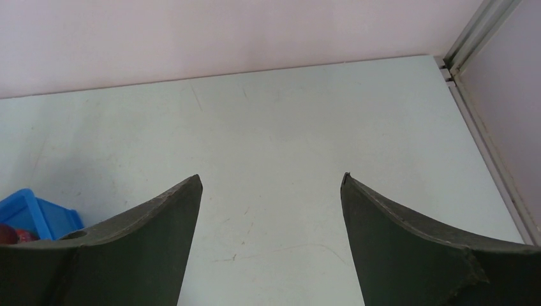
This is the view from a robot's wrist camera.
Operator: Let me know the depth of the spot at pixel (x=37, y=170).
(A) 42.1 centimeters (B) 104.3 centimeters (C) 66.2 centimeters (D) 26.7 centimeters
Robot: A
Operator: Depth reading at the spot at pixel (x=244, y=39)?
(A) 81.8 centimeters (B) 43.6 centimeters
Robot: B
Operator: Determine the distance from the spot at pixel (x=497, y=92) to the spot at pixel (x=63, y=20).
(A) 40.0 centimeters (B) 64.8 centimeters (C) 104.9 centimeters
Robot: B
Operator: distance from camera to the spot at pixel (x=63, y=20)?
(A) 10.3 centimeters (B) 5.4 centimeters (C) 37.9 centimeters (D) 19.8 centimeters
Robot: C
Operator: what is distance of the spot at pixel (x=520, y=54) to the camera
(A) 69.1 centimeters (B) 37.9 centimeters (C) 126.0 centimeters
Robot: B
